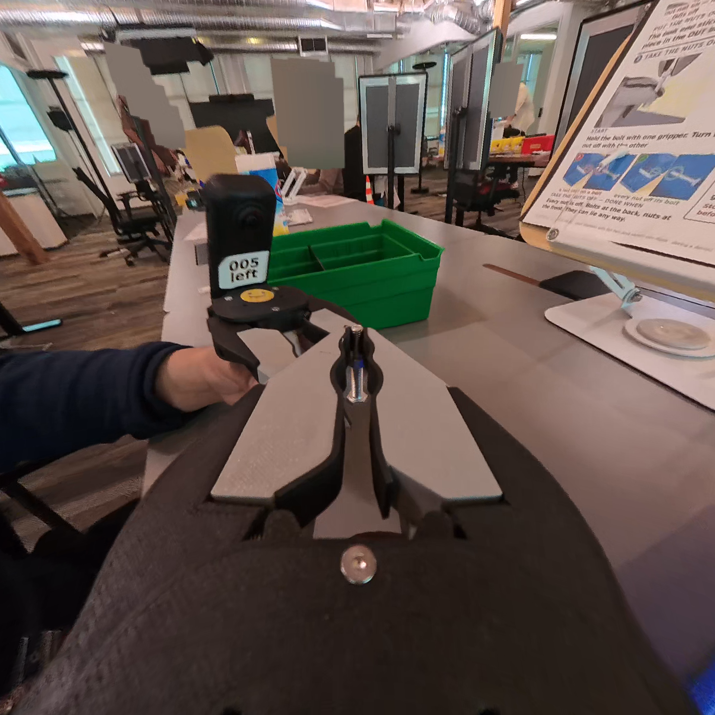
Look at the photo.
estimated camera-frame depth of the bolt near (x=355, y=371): 13.6 centimetres.
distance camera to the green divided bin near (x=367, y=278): 36.1 centimetres.
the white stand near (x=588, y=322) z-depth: 39.2 centimetres.
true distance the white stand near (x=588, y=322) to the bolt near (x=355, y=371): 40.1 centimetres.
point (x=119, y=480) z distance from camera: 116.1 centimetres.
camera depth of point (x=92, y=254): 404.5 centimetres.
